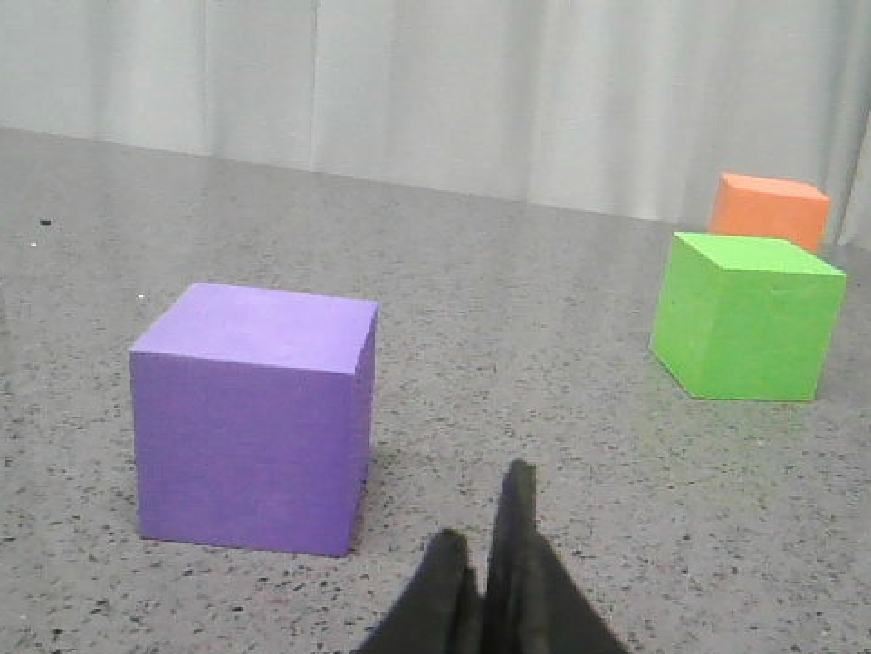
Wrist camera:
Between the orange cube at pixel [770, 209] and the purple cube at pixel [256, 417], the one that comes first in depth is the purple cube.
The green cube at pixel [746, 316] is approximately 82 mm in width.
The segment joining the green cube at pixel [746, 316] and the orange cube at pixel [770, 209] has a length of 213 mm.
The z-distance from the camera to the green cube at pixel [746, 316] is 392 mm.
